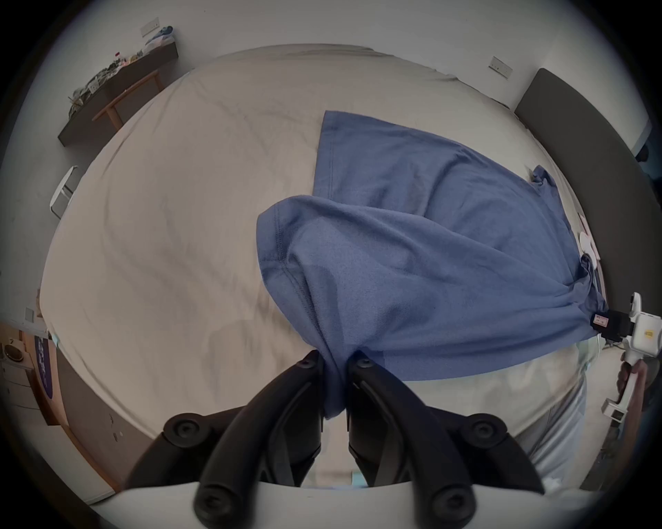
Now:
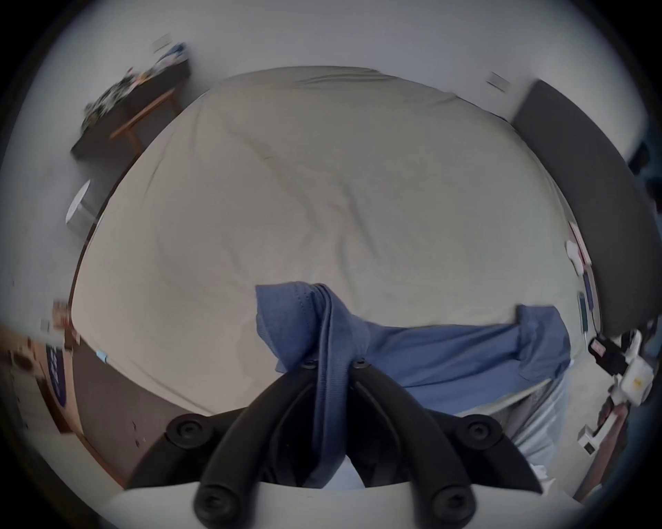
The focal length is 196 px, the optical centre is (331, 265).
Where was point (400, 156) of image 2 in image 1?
[427, 115]
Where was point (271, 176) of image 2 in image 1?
[273, 113]
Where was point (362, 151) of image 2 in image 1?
[384, 103]
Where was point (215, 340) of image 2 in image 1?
[164, 314]
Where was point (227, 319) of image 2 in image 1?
[183, 281]
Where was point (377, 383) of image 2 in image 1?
on the gripper
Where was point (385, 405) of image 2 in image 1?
on the gripper
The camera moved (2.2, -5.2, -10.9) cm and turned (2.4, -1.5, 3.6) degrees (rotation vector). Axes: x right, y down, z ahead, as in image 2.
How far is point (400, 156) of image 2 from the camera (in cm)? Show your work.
Same point in image 1: (427, 115)
Lens distortion: too large to triangulate
Estimated depth ≈ 43.0 cm
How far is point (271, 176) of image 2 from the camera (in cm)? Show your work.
Same point in image 1: (273, 113)
Lens distortion: too large to triangulate
Estimated depth ≈ 38.1 cm
